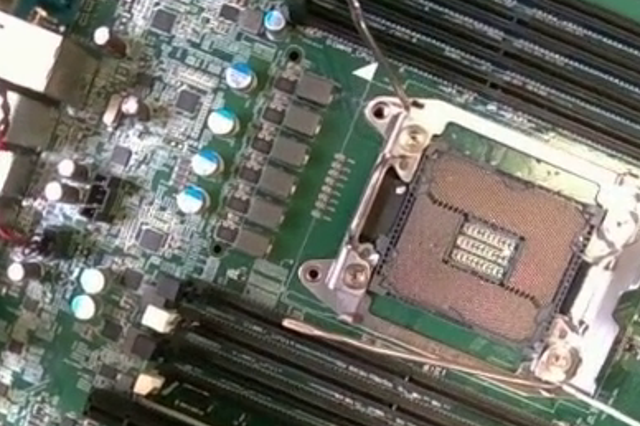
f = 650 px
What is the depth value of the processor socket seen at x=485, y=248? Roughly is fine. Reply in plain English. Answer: The estimated depth of the processor socket seen at x=485, y=248 from the camera is 21 cm.
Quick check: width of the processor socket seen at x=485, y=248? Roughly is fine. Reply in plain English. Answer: The span of the processor socket seen at x=485, y=248 from edge to edge is 6 cm.
